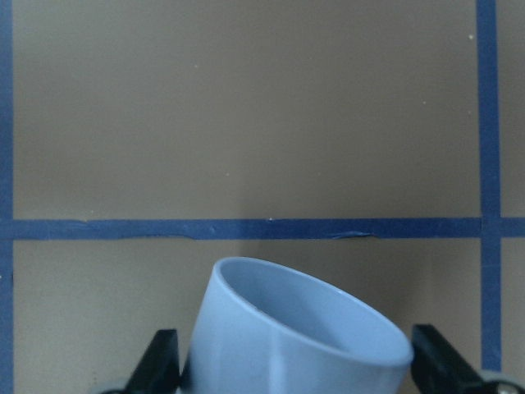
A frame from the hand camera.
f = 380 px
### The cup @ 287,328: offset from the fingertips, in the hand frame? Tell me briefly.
Looks like 0.4 cm left, 2.0 cm up and 3.7 cm back.

